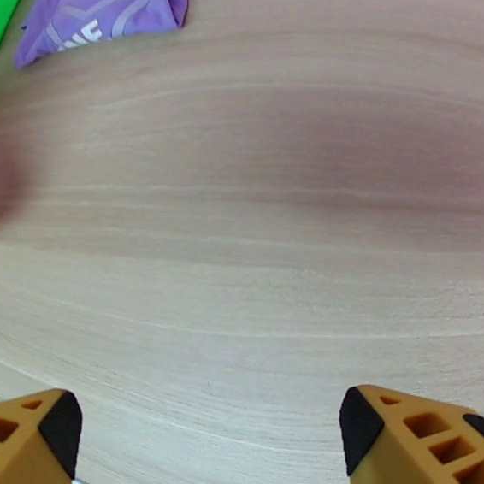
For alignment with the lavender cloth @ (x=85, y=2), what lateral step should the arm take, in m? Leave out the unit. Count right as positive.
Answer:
-0.128
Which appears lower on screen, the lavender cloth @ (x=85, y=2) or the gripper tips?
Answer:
the gripper tips
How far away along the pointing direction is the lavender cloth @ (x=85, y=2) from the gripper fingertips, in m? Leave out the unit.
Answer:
0.320
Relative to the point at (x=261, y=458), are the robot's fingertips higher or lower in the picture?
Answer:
higher
